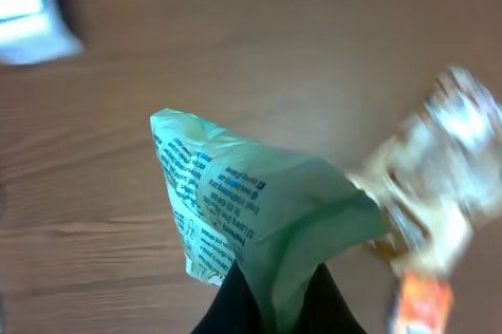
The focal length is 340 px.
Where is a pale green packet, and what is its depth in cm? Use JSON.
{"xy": [271, 210], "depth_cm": 7.5}
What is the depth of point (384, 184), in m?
0.399
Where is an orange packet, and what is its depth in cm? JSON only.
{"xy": [424, 303], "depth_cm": 36.9}
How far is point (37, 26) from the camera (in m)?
0.388
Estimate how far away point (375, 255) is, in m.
0.400
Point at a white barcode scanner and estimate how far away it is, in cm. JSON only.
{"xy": [11, 25], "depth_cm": 38.6}
